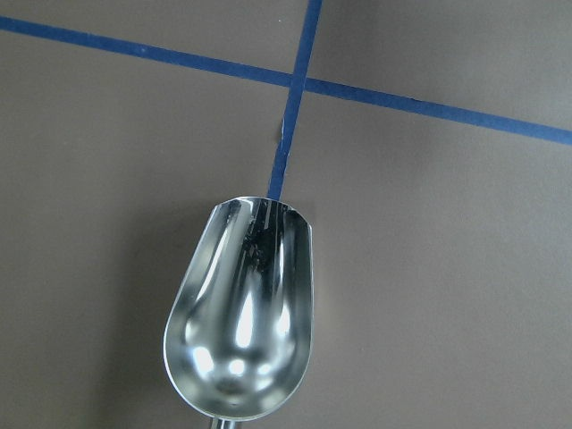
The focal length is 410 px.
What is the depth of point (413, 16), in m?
0.306
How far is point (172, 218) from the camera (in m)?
0.313
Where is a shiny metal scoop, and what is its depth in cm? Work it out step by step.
Position in the image: (237, 341)
Edges: (171, 312), (312, 312)
Apparent size = 312 - 171 = 141 px
Physical size ~ 9.9 cm
Depth = focal length * physical size / apparent size = 410 * 9.9 / 141 = 28.8 cm
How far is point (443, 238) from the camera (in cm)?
30.8
